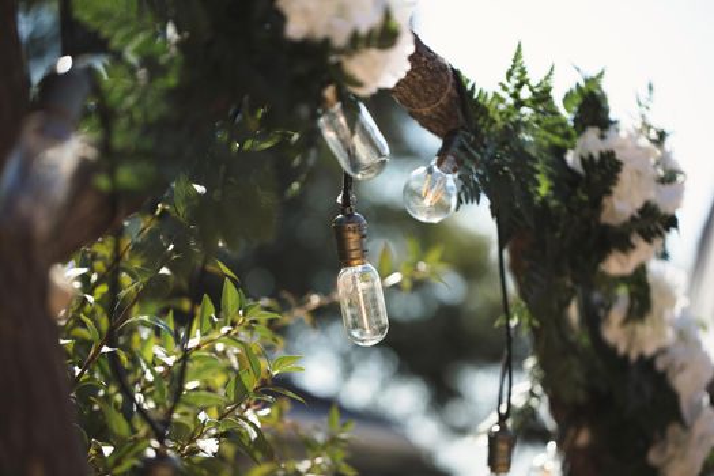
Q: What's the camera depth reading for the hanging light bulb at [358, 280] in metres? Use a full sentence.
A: Measured from the camera, the hanging light bulb at [358, 280] is 1.78 metres away.
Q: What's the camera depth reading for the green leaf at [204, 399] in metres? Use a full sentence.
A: Measured from the camera, the green leaf at [204, 399] is 1.87 metres away.
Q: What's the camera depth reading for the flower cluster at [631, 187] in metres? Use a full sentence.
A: Measured from the camera, the flower cluster at [631, 187] is 2.04 metres away.
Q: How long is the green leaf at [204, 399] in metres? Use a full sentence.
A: Based on the photo, the length of the green leaf at [204, 399] is estimated at 0.05 metres.
